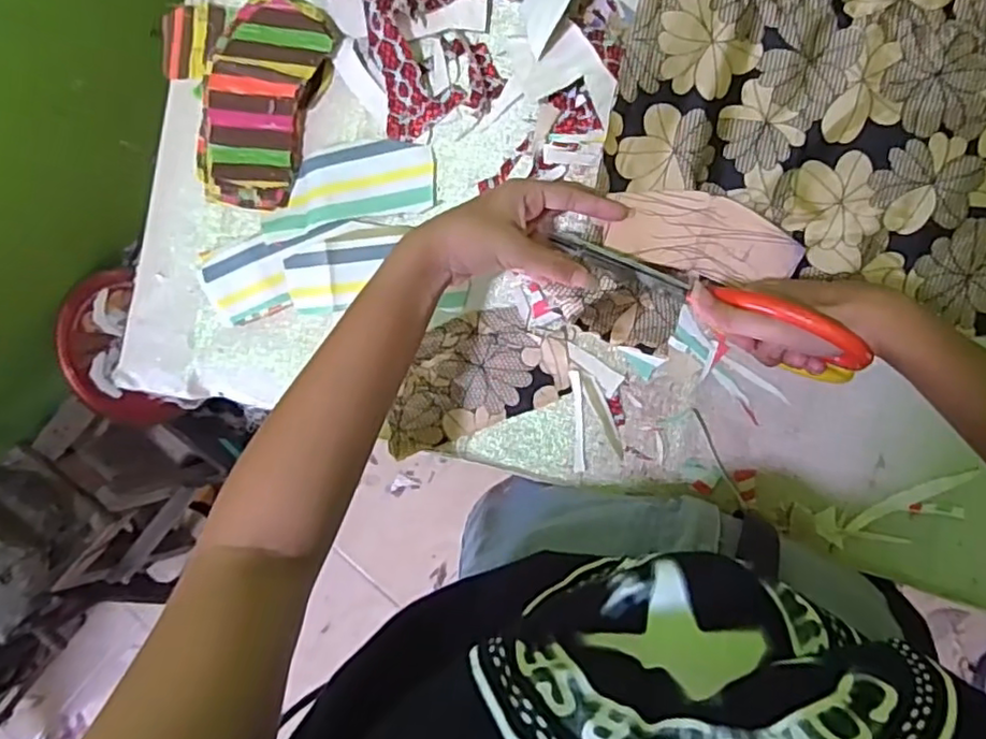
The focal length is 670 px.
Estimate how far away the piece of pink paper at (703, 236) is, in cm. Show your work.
Edges: (609, 225), (803, 259)
Real span ≈ 13.4 cm
Span in pixels = √((803 − 609)² + (259 − 225)²) = 197 px
Depth = focal length × real span / span in pixels = 670 × 13.4 / 197 = 45.6 cm
